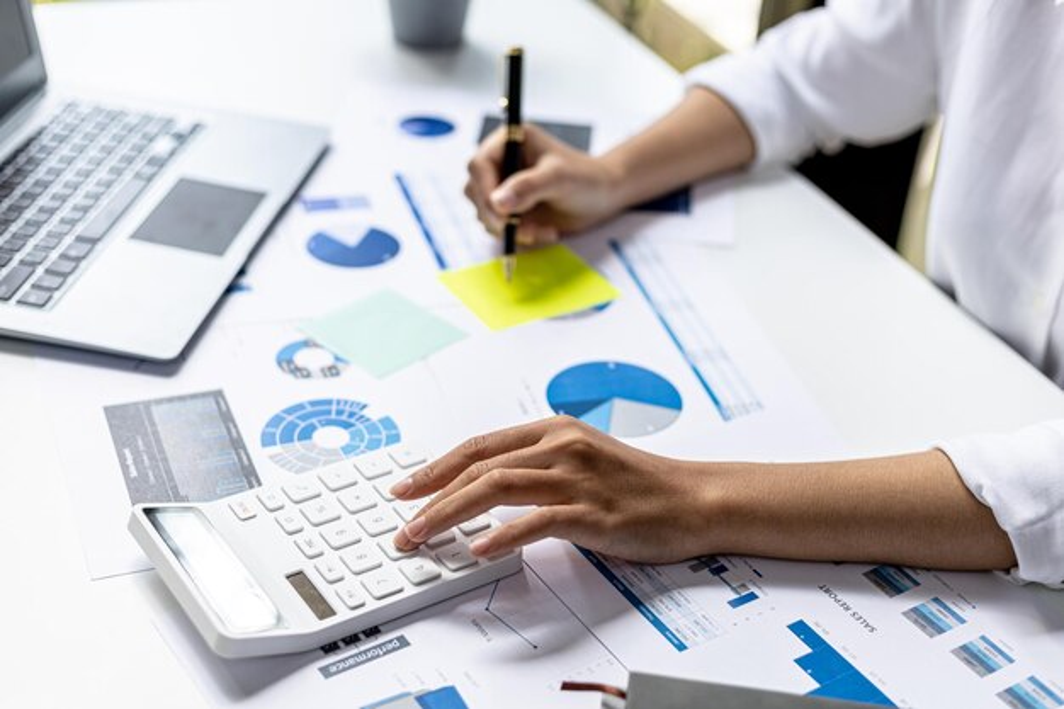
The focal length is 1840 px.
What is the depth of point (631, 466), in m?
0.840
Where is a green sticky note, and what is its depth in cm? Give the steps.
Pixel: (529, 288)
Edge pixels: (451, 291), (609, 283)
Size in the image = √((609 - 451)² + (291 - 283)²) = 158 px
Actual size ≈ 8.7 cm
Distance from the camera = focal length · actual size / size in the image = 1840 · 8.7 / 158 = 101.3 cm
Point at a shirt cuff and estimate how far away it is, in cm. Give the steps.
Pixel: (757, 104)
Edge pixels: (718, 58), (801, 157)
Size in the image = √((801 - 718)² + (157 - 58)²) = 129 px
Actual size ≈ 8.0 cm
Distance from the camera = focal length · actual size / size in the image = 1840 · 8.0 / 129 = 114.1 cm
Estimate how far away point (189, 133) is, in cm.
107.7
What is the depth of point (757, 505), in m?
0.842
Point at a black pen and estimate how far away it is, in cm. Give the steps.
Pixel: (512, 152)
Edge pixels: (509, 281), (515, 48)
Size in the image = √((515 - 509)² + (281 - 48)²) = 233 px
Actual size ≈ 13.2 cm
Distance from the camera = focal length · actual size / size in the image = 1840 · 13.2 / 233 = 104.2 cm
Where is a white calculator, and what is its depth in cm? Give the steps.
Pixel: (310, 556)
Edge pixels: (157, 567), (517, 553)
Size in the image = √((517 - 157)² + (567 - 553)²) = 360 px
Actual size ≈ 15.7 cm
Distance from the camera = focal length · actual size / size in the image = 1840 · 15.7 / 360 = 80.2 cm
